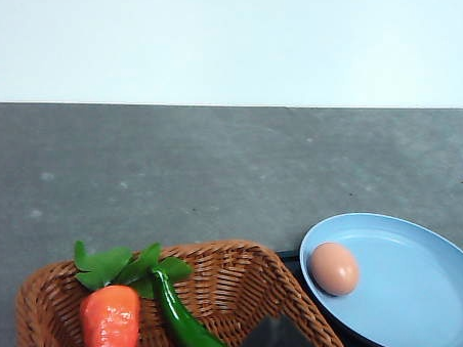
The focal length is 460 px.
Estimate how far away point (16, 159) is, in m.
0.548
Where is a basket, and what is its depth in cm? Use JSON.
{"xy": [240, 285], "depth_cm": 40.3}
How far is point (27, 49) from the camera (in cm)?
62.5
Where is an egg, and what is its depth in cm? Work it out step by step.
Pixel: (333, 266)
Edges: (315, 248), (354, 288)
Size in pixels = √((354 − 315)² + (288 − 248)²) = 56 px
Physical size ≈ 5.3 cm
Depth = focal length × physical size ÷ size in pixels = 460 × 5.3 ÷ 56 = 43.5 cm
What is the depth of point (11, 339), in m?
0.350
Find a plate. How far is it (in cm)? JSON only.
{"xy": [424, 303], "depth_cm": 48.2}
